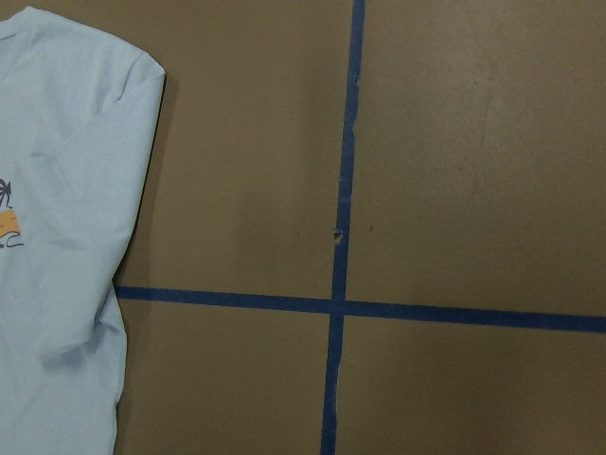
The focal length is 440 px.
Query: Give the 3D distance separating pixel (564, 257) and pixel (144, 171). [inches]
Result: 12.5
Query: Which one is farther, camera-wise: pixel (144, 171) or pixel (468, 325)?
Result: pixel (144, 171)
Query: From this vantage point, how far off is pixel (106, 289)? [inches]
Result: 13.2
